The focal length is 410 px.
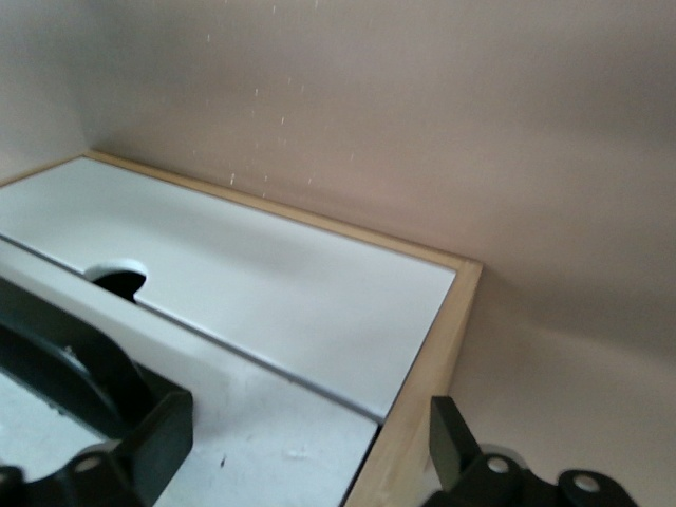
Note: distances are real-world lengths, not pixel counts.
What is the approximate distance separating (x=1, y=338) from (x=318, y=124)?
0.176 metres

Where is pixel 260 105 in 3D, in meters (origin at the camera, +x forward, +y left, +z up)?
(0.241, 0.048, 0.089)

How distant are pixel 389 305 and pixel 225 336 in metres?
0.077

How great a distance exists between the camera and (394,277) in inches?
8.50

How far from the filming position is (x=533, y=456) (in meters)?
0.290

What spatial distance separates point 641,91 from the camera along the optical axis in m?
0.153

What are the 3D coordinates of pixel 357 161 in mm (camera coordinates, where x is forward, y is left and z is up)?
(229, -9, 53)

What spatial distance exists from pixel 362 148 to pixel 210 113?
4.32 inches

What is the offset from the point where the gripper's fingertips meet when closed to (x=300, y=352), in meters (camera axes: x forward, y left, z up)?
(0.010, 0.006, 0.019)

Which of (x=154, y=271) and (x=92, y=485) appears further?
(x=154, y=271)

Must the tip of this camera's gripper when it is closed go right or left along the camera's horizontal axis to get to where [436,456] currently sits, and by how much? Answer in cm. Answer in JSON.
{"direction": "right", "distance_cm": 4.3}

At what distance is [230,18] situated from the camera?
220mm

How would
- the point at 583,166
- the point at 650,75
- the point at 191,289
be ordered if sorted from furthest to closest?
the point at 191,289, the point at 583,166, the point at 650,75

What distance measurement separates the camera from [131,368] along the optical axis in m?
0.144

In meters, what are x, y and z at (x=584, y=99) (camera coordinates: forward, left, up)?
(0.163, -0.098, 0.063)

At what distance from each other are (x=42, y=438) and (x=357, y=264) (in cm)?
15.7

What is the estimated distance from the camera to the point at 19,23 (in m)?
0.307

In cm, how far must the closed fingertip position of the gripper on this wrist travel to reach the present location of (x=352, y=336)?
3.4

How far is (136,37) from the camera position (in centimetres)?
25.9

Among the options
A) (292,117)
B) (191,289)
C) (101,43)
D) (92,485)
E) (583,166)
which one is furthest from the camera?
(101,43)

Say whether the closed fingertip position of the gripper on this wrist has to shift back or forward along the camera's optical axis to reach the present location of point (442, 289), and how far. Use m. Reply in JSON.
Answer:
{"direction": "forward", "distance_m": 0.044}

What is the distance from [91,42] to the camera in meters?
0.282

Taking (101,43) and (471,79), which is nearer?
(471,79)

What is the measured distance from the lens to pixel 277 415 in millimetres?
151

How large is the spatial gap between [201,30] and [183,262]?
13.4 centimetres

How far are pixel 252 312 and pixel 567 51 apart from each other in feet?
0.561

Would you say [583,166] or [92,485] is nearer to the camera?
[92,485]
